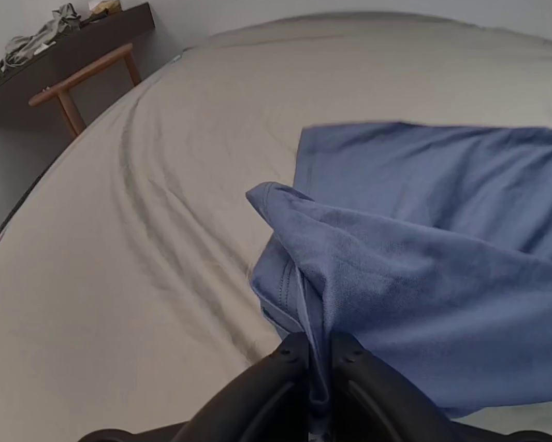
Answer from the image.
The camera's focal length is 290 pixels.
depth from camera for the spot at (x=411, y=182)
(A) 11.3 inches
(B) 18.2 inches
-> (A)
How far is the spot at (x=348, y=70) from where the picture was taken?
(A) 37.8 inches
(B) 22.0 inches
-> (B)
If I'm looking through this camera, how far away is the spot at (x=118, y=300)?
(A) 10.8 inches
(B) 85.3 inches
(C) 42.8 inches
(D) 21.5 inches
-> (A)
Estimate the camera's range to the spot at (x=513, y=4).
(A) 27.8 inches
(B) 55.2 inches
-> (A)
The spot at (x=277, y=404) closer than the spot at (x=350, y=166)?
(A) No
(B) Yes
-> (B)
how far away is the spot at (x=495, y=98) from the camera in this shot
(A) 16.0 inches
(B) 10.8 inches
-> (A)
